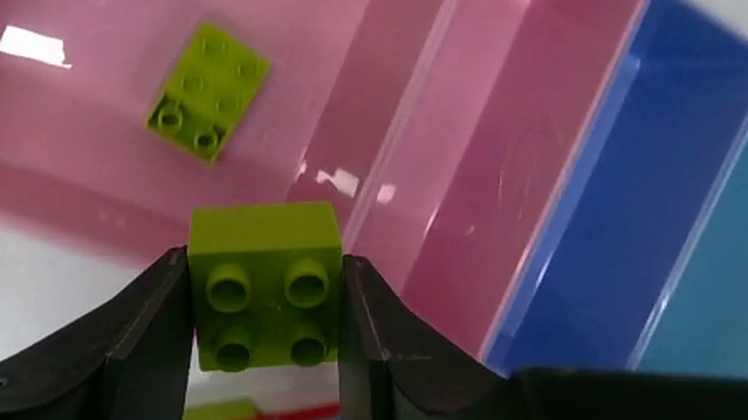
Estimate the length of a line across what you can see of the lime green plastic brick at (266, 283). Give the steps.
Actual span ~ 3.4 cm
Edges: (262, 205), (272, 365)
Span in pixels = sqrt((272 - 262)**2 + (365 - 205)**2) = 160 px
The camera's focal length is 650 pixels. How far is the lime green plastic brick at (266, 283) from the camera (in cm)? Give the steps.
Distance = focal length * actual span / span in pixels = 650 * 3.4 / 160 = 13.8 cm
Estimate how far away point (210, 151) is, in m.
0.261
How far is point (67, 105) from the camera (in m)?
0.259
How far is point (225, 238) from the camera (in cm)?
13.0
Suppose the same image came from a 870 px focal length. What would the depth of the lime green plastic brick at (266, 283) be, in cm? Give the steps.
Distance = focal length * actual span / span in pixels = 870 * 3.4 / 160 = 18.5 cm
